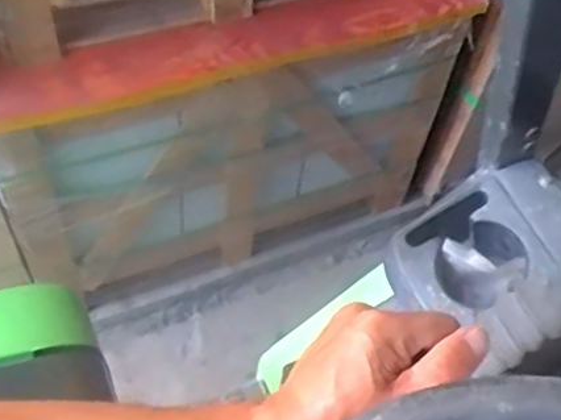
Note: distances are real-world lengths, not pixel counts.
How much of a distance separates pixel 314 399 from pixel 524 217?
1.514 ft

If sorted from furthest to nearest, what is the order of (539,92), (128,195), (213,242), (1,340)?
(213,242), (128,195), (1,340), (539,92)

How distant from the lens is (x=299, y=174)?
188.8 cm

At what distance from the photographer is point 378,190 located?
82.78 inches

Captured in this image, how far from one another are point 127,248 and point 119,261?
49 millimetres

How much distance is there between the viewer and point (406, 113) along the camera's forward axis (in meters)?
1.833

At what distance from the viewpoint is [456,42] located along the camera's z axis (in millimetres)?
1651

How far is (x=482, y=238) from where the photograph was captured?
79.4 cm

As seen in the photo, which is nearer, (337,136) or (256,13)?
(256,13)

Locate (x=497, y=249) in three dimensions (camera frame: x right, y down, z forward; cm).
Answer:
(23.6, 4.3, 80.2)

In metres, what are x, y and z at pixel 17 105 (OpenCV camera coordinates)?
(-0.457, -0.182, 1.296)

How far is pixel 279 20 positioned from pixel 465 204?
2.734ft

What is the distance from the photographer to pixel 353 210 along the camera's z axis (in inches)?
84.22

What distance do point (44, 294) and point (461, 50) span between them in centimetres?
119.0

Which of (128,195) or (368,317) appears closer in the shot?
(368,317)

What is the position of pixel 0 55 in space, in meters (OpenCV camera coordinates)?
(-0.503, -0.277, 1.335)

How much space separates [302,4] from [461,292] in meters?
0.913

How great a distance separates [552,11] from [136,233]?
1378 mm

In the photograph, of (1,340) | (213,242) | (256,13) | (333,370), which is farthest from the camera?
(213,242)

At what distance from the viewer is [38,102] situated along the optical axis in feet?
4.274

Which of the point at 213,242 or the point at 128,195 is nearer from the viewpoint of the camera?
the point at 128,195

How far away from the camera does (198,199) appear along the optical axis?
1.813m

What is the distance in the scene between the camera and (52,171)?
149.2cm
